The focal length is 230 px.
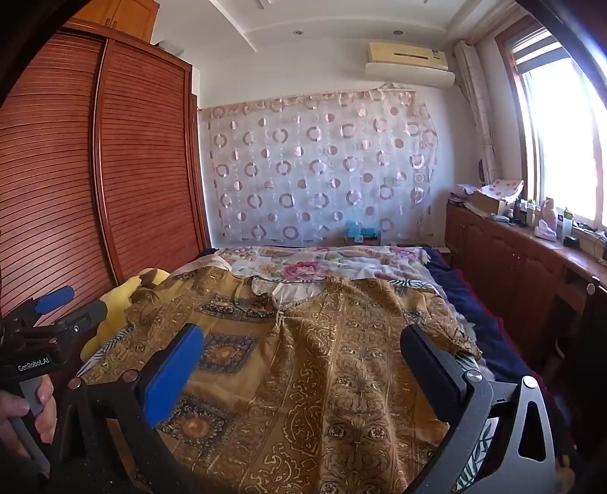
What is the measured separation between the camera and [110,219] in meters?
0.691

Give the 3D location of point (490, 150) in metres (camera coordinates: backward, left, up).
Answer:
(-1.331, -1.570, 0.913)

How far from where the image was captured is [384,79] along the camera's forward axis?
5.149 ft

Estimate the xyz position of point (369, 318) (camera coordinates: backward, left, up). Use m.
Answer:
(-0.401, -0.119, -0.103)

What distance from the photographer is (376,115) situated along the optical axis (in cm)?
172.4

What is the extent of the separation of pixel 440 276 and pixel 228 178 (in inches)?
77.42

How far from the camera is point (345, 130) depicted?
1.827 meters

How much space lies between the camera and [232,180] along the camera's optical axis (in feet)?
6.941

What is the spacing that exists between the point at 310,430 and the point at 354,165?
2.050 meters

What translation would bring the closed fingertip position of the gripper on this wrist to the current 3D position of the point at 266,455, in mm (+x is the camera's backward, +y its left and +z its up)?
(-55, 38, -168)

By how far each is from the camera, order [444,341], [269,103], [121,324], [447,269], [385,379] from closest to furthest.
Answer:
[385,379] → [444,341] → [121,324] → [447,269] → [269,103]

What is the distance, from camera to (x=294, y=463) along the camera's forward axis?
0.174 meters

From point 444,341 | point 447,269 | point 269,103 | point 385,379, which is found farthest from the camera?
point 269,103

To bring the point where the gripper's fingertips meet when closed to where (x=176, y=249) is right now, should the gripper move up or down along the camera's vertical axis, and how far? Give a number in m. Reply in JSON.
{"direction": "up", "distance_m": 0.099}

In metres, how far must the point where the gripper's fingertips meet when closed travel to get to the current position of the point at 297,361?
0.219

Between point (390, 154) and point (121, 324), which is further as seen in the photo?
point (390, 154)

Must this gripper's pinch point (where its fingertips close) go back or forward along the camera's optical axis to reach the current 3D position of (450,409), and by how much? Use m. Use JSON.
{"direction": "back", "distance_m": 0.074}

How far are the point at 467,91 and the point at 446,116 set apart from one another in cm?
37.4

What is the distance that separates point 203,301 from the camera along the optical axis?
0.476 meters

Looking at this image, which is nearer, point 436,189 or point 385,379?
point 385,379

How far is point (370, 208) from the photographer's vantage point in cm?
204.2

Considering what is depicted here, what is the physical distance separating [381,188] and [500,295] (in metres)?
1.345

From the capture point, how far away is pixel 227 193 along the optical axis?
217.0cm

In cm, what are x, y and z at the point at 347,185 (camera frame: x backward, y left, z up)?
(-200.8, -40.2, 66.5)

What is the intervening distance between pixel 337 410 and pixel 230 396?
138mm

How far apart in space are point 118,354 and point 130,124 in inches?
37.84
